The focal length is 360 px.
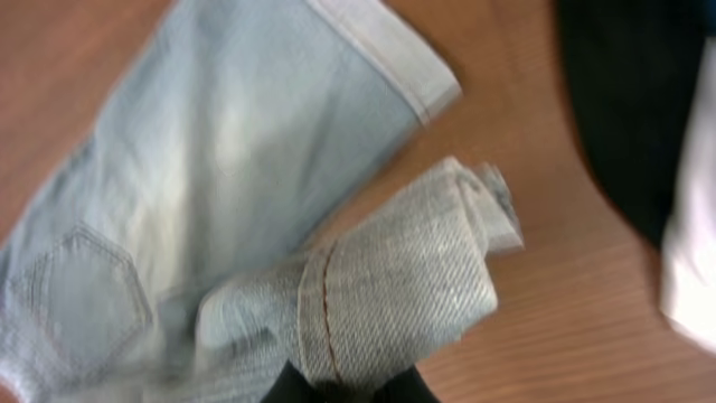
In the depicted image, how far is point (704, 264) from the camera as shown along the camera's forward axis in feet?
0.693

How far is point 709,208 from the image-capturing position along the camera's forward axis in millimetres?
207

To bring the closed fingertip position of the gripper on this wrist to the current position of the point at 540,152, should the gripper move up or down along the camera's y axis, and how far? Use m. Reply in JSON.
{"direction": "up", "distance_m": 0.066}

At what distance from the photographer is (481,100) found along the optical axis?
0.243m

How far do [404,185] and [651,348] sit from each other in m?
0.189

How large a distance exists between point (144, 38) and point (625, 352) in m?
0.438

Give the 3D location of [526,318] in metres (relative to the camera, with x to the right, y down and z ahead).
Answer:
(0.118, 0.081, 0.248)

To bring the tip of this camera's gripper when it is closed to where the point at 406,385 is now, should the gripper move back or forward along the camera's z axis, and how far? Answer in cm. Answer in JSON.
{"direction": "back", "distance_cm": 3.6}

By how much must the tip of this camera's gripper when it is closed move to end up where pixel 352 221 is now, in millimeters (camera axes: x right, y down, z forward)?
(-1, -19, 182)

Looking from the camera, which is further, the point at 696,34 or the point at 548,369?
the point at 548,369

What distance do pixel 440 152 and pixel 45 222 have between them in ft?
1.301

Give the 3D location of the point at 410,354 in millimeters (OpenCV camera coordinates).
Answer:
(10, 29, 68)

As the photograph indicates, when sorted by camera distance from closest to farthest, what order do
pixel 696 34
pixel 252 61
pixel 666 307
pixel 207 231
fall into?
pixel 696 34 < pixel 666 307 < pixel 252 61 < pixel 207 231

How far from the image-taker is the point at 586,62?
0.726ft

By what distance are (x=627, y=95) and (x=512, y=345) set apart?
0.177m

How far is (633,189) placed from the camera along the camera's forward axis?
221 mm

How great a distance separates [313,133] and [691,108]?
237 millimetres

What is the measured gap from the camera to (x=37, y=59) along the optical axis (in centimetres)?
34.8

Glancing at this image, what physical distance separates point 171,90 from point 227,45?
65mm

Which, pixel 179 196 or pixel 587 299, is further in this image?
pixel 179 196

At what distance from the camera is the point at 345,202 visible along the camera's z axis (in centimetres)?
27.7

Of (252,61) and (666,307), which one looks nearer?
(666,307)

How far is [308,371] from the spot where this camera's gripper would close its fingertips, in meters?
0.032

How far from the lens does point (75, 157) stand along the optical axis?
348mm

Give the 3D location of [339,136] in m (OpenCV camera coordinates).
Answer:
(-0.011, -0.048, 0.273)

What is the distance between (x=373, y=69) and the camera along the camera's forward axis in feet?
0.856

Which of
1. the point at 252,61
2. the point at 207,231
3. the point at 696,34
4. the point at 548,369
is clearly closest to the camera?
the point at 696,34
